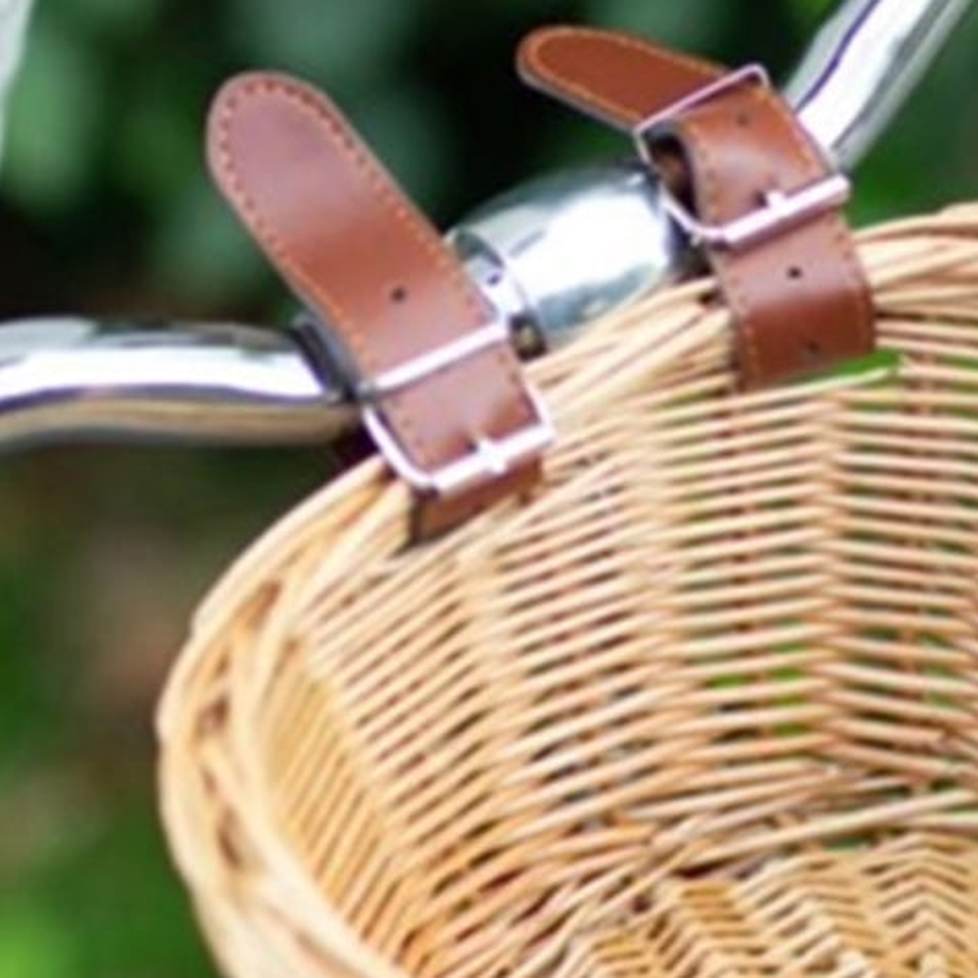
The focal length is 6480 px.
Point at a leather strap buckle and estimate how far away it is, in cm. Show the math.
Position in the image: (379, 299)
Endpoints: (239, 79), (505, 493)
Size in the image = sqrt((505 - 239)^2 + (493 - 79)^2) = 492 px
Real size ≈ 9.0 cm
Distance = focal length * real size / size in the image = 6480 * 9.0 / 492 = 118.5 cm
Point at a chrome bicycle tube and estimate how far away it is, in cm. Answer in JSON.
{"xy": [519, 229], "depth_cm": 120.4}
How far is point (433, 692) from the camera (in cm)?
120.9
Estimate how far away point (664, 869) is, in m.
1.273
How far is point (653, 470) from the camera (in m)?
1.224
